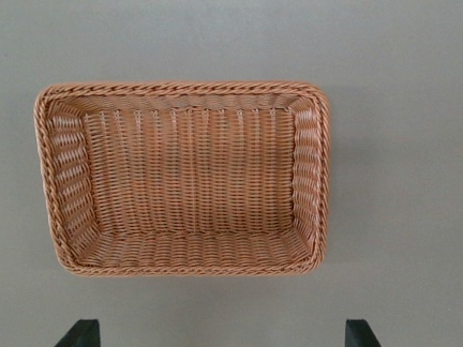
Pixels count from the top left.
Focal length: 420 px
Shift the hand to face the brown basket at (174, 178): how much over and up or down, in centimetres? No need to be exact. Use signs: + is left and up. [9, 2]
From the tips of the fingers, how far forward along the approach axis is the brown basket, in centimetres? No need to be exact. 40
